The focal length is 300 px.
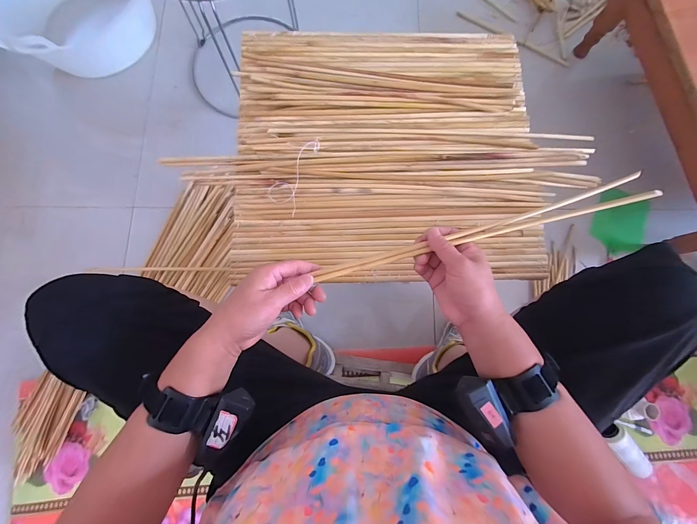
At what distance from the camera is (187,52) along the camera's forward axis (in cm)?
89.8

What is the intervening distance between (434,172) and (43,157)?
190.0cm

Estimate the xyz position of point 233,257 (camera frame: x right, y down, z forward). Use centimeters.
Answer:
(-17.5, -0.6, 45.1)

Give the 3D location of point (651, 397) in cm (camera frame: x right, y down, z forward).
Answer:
(71.1, 31.7, 69.5)

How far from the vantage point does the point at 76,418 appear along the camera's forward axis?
68.4cm

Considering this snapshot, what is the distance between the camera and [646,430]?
0.685 metres

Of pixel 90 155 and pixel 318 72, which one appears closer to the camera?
pixel 318 72

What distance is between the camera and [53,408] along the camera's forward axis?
2.272ft

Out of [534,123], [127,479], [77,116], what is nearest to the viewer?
[127,479]

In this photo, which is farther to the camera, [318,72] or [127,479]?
[318,72]

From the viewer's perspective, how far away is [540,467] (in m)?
0.298

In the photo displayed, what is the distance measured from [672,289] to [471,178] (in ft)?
0.876

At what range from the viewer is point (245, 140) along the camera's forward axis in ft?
1.576

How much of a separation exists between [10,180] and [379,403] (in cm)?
191.4

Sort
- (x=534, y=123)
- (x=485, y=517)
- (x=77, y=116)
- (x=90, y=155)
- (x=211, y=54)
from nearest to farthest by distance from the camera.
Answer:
(x=485, y=517), (x=211, y=54), (x=534, y=123), (x=77, y=116), (x=90, y=155)

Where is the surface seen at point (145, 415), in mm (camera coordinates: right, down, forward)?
(-194, 147, 284)

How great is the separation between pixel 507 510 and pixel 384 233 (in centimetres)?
33.5

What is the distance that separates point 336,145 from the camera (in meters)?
0.474

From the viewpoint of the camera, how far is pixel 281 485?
248mm

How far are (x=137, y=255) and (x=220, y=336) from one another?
70.7 centimetres

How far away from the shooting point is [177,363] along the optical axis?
0.302 metres

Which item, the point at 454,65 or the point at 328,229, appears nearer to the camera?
the point at 328,229

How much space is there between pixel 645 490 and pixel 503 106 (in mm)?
861
